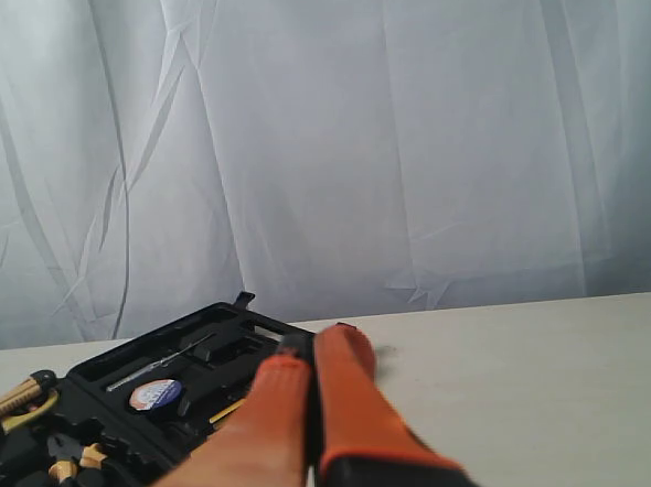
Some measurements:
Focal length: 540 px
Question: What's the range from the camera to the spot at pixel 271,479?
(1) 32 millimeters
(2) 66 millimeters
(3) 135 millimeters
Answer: 2

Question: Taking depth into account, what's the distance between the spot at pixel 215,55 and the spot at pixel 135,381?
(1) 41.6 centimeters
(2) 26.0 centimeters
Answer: 1

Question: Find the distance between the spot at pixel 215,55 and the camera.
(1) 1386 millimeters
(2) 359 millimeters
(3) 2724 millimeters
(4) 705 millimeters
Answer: 4

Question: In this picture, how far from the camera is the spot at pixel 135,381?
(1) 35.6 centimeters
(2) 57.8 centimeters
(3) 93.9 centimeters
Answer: 2

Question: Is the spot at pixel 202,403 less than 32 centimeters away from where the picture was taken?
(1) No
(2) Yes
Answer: 1

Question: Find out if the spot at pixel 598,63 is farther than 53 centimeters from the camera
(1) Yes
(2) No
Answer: 1

